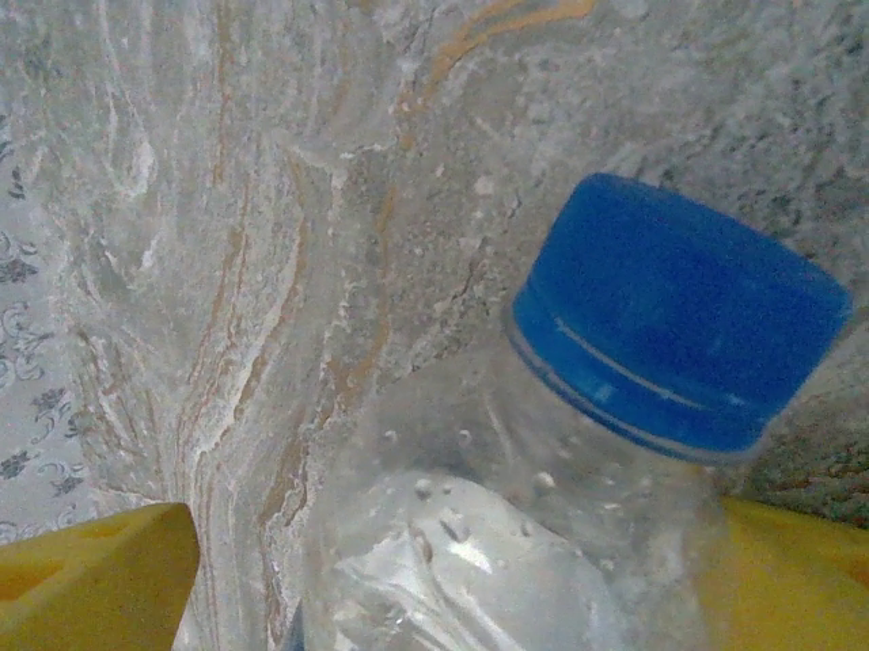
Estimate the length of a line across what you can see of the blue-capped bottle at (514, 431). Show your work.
True span: about 6.5 cm
Edges: (396, 385), (721, 513)
Apparent span = sqrt((721 - 396)^2 + (513 - 385)^2) = 349 px
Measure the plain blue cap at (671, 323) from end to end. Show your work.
True span: about 3.9 cm
Edges: (539, 253), (796, 390)
Apparent span = sqrt((796 - 539)^2 + (390 - 253)^2) = 291 px
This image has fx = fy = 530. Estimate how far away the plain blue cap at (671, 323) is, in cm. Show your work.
Depth = focal length * true span / apparent span = 530 * 3.9 / 291 = 7.1 cm
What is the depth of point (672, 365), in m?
0.068
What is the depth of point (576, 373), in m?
0.074
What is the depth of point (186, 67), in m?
0.114
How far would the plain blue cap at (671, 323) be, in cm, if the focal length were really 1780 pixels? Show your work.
Depth = focal length * true span / apparent span = 1780 * 3.9 / 291 = 23.9 cm
